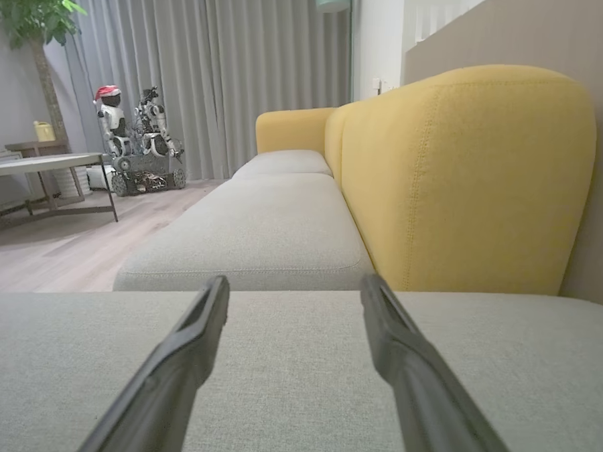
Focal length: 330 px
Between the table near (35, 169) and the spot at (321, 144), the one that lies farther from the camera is the spot at (321, 144).
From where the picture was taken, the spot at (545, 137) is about 0.51 m away.
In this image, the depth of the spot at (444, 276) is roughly 0.58 m.
